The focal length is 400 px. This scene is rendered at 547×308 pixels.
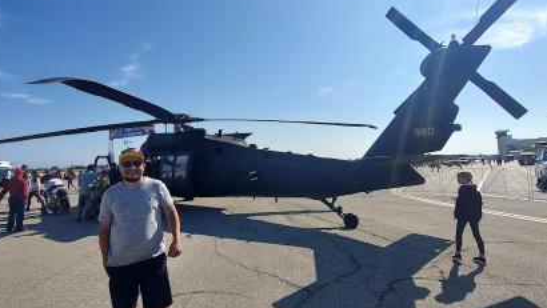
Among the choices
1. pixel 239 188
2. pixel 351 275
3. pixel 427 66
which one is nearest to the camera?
pixel 351 275

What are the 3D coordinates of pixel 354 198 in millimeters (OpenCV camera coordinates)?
(3964, 2156, 19931)

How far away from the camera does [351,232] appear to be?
10144 millimetres

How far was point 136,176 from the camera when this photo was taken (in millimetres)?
3838

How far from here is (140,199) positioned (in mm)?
3740

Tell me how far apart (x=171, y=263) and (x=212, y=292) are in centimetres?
189

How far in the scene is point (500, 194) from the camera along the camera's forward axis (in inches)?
788

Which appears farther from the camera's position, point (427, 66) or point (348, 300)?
point (427, 66)

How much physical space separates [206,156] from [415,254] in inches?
320

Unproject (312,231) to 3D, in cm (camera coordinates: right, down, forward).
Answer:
(101, 199, 1048)

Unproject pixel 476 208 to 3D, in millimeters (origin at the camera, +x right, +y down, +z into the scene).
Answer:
(3714, 996, 7418)

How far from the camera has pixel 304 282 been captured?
614 cm

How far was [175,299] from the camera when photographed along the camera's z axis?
5.48 m

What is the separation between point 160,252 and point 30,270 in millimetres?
4711

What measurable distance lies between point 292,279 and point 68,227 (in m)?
8.56

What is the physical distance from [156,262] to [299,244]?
542cm

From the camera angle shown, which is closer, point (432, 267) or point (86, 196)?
point (432, 267)

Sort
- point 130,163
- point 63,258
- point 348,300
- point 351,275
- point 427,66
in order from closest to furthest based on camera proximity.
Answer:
point 130,163 → point 348,300 → point 351,275 → point 63,258 → point 427,66

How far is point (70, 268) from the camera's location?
7066mm

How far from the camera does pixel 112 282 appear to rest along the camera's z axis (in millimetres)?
3626

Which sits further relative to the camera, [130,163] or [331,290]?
[331,290]

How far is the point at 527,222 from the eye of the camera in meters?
11.3

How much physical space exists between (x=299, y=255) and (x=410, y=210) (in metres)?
8.15
